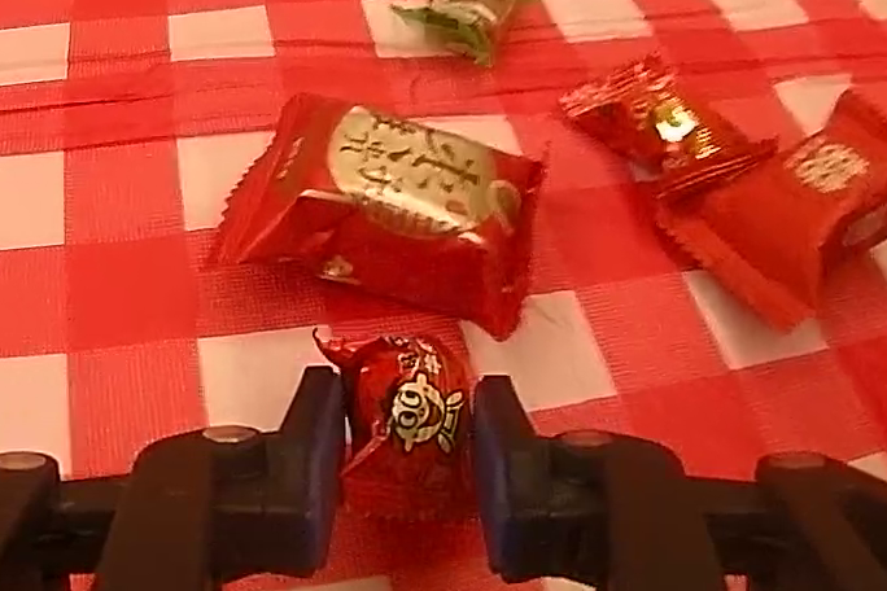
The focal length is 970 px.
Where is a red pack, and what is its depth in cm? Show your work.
Location: (375, 201)
Edge pixels: (247, 172), (530, 248)
Apparent size = √((530 - 247)² + (248 - 172)²) = 293 px
Real size ≈ 6.2 cm
Distance from the camera = focal length × real size / apparent size = 970 × 6.2 / 293 = 20.5 cm
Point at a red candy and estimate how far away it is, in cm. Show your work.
Location: (405, 389)
Edge pixels: (392, 337), (398, 520)
Apparent size = √((398 - 392)² + (520 - 337)²) = 183 px
Real size ≈ 2.8 cm
Distance from the camera = focal length × real size / apparent size = 970 × 2.8 / 183 = 14.8 cm
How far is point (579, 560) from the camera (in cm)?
9.7
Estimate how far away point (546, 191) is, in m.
0.230
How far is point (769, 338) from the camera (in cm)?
20.5
